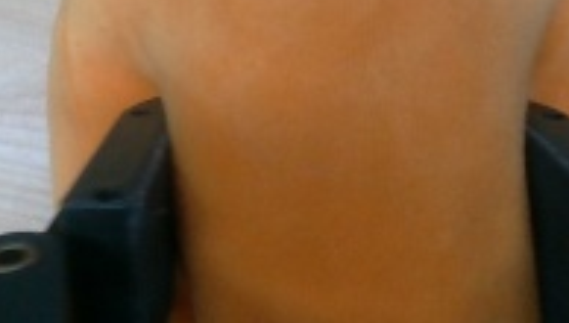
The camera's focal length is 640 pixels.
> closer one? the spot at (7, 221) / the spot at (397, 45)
The spot at (397, 45) is closer.
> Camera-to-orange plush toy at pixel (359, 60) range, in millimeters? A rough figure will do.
Depth: 86 mm.
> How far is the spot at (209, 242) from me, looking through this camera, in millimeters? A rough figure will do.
Somewhere near 91 mm.
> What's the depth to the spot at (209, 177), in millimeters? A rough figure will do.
Approximately 90 mm.
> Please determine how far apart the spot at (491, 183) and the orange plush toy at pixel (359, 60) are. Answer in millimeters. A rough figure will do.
I'd say 25 mm.
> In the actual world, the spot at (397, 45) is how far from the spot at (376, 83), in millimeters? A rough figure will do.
Roughly 6 mm in a straight line.
